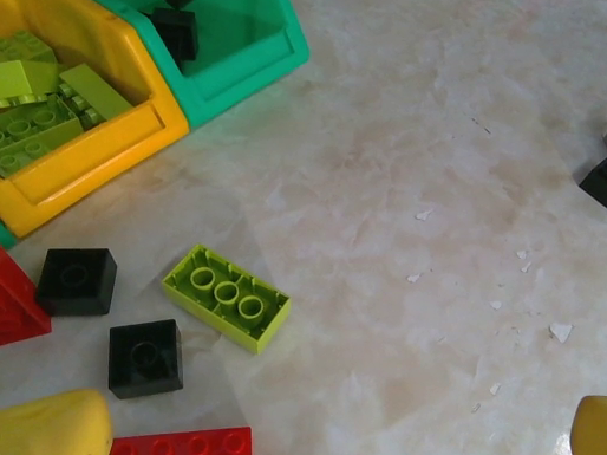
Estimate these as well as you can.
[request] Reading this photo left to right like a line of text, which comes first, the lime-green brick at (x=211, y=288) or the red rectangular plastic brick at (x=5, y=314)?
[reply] the red rectangular plastic brick
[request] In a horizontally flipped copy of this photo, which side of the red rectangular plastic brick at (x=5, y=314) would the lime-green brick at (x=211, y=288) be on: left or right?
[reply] left
